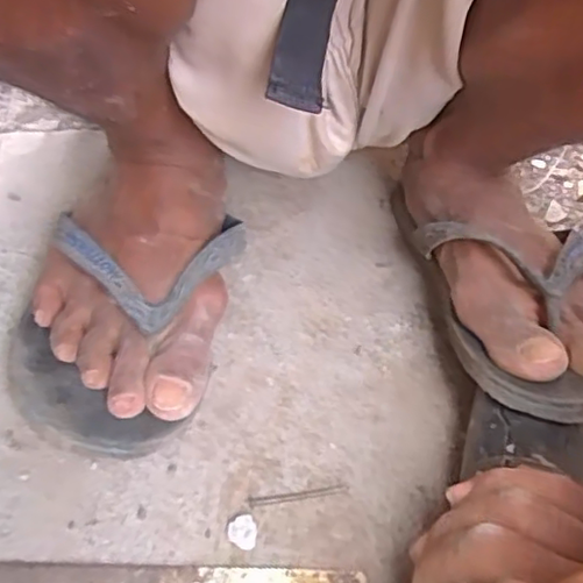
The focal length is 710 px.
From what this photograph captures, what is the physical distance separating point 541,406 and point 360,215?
228mm

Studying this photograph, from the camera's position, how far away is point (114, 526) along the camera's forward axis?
34.8cm

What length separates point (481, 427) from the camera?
356 mm

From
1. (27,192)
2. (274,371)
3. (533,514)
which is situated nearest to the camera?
(533,514)

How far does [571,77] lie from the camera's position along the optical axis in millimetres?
237

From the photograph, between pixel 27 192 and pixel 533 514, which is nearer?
pixel 533 514

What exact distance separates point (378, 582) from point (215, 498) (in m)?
0.085

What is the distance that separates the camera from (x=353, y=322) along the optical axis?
1.463ft

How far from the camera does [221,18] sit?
0.281m

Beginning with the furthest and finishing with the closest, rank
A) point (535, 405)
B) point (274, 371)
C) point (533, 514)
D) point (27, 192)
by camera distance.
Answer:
point (27, 192)
point (274, 371)
point (535, 405)
point (533, 514)

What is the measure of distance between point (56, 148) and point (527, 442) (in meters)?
0.399

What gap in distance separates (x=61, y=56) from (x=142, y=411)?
0.624 feet

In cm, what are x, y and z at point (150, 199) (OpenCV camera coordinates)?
(-8.3, -5.6, 42.1)

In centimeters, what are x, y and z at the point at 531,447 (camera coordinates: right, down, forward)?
(11.0, 7.0, 33.1)

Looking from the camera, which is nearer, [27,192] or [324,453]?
[324,453]

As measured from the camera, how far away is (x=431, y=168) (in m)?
0.427

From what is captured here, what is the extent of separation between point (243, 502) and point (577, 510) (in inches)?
6.18

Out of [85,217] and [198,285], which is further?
[85,217]

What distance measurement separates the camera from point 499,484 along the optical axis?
294mm

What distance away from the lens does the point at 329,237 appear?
0.497 meters

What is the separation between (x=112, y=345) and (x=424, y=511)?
18.1cm

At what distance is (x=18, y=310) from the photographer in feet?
1.422

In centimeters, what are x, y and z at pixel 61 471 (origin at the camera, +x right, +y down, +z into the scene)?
(-11.0, 8.5, 36.4)
